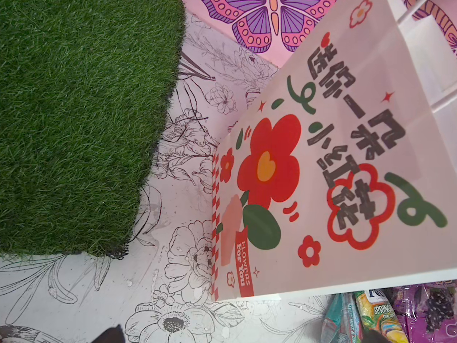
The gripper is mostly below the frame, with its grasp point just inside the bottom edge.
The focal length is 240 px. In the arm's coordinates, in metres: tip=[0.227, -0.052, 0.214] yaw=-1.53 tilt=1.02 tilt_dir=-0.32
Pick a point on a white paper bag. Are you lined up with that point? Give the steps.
White paper bag: at (353, 200)
Spot straight below the gripper: (146, 335)
Error right in the image ≈ 0.077 m
Error up in the image ≈ 0.075 m
Image right, in the arm's axes = (cos(yaw), sin(yaw)) = (cos(-1.53), sin(-1.53)) = (0.041, -0.999)
Image up, in the arm's axes = (-sin(yaw), cos(yaw)) = (0.999, 0.041)
Move = error right × image right + error up × image up = 0.077 × (0.041, -0.999) + 0.075 × (0.999, 0.041) = (0.078, -0.074) m
New position = tip + move = (0.227, -0.052) + (0.078, -0.074) = (0.305, -0.126) m
Length of the move = √(0.078² + (-0.074)²) = 0.108 m
Lined up (within 0.02 m)? 0.108 ≥ 0.02, so no
